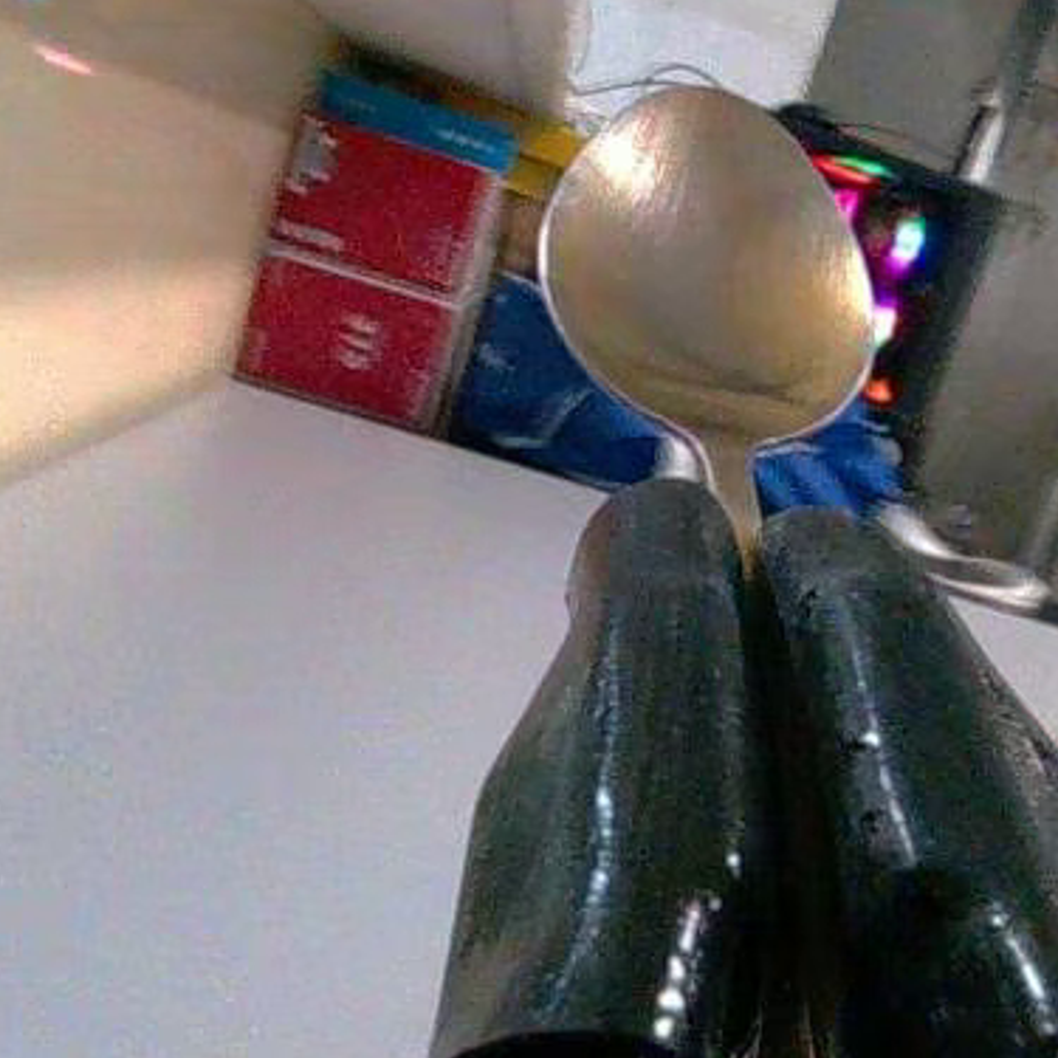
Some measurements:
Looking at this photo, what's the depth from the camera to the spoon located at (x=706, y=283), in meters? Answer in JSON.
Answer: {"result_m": 0.131}
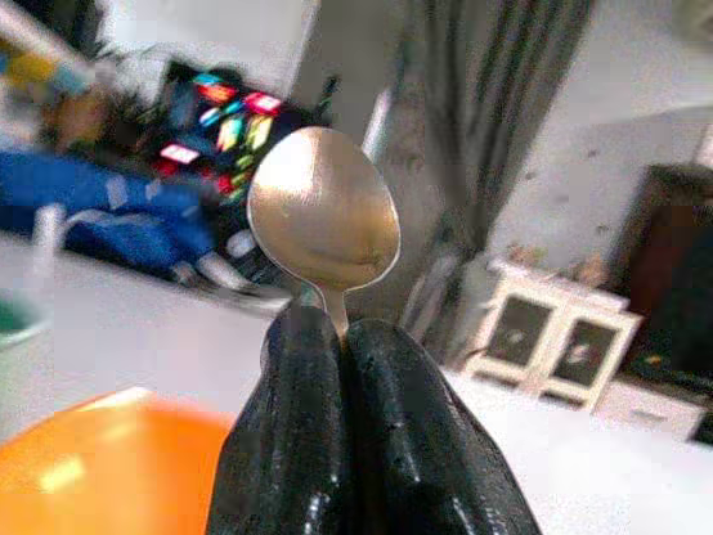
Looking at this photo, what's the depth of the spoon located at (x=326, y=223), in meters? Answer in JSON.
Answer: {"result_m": 0.132}
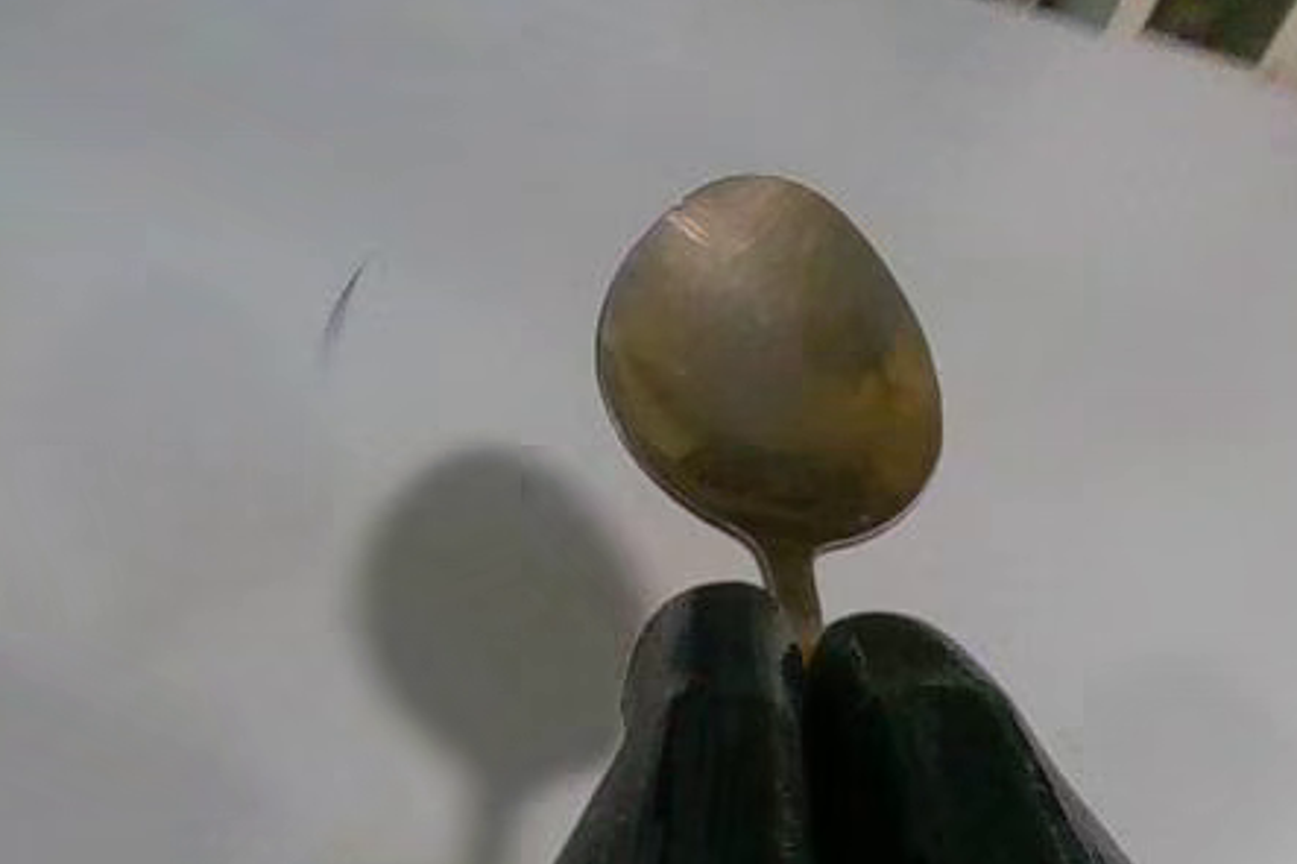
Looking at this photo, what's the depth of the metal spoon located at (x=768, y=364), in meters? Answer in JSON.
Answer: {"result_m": 0.131}
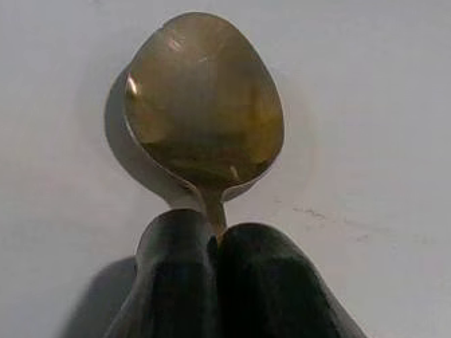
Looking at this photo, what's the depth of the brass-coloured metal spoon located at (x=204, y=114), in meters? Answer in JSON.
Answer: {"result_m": 0.123}
